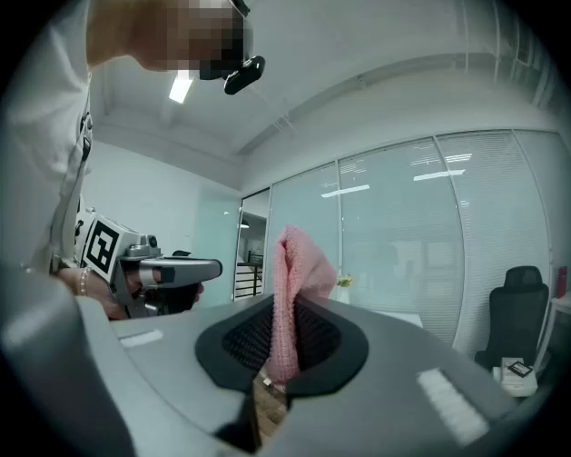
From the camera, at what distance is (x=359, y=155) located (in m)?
1.333

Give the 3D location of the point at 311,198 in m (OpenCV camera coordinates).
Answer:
(0.328, -0.373, 1.665)

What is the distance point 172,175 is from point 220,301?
2462 millimetres

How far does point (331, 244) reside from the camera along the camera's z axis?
1403mm

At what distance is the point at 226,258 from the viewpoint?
2491 mm

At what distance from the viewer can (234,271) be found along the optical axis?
258.5cm

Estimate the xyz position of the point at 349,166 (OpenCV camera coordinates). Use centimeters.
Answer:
(72.6, -70.1, 140.2)

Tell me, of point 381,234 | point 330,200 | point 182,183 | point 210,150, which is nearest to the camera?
point 381,234

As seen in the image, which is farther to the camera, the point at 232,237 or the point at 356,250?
the point at 232,237

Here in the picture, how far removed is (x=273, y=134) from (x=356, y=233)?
245.6 centimetres

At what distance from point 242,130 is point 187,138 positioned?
1.133m

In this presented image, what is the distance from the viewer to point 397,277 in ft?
3.130

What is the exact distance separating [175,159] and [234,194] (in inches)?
52.94

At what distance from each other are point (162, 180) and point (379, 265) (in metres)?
3.227

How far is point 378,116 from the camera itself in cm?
118.4

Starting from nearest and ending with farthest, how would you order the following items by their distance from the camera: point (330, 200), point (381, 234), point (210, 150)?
point (381, 234) → point (330, 200) → point (210, 150)

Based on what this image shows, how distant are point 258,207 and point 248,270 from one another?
132.4 centimetres

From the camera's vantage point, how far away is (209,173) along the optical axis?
2391mm

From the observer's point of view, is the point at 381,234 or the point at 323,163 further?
the point at 323,163

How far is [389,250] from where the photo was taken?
1032mm

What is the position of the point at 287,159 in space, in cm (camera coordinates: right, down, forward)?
(3.1, -111.2, 206.4)

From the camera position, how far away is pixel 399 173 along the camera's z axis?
40.76 inches

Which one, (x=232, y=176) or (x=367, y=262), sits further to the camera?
(x=232, y=176)
